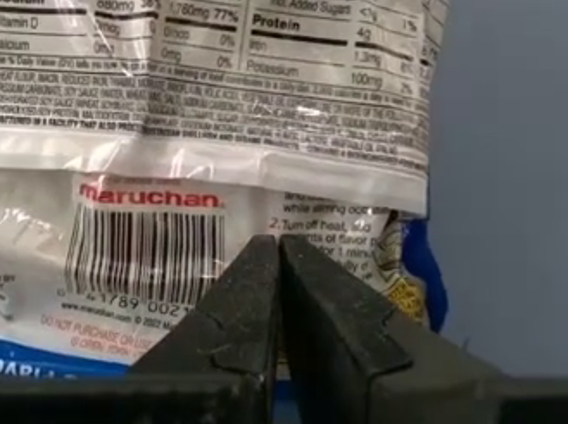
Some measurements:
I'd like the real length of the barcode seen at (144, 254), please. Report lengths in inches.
1
